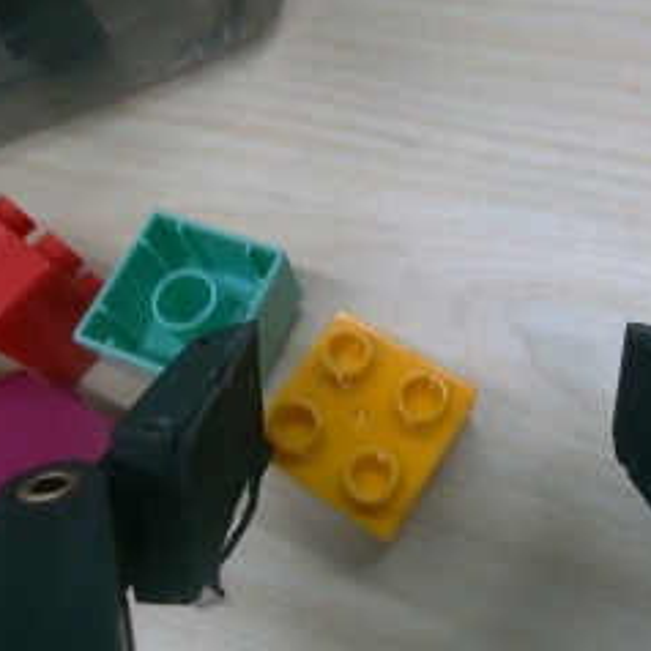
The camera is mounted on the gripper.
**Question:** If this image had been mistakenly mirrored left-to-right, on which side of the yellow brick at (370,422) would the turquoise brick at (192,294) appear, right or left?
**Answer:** right

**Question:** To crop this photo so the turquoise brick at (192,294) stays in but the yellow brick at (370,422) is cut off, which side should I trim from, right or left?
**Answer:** right

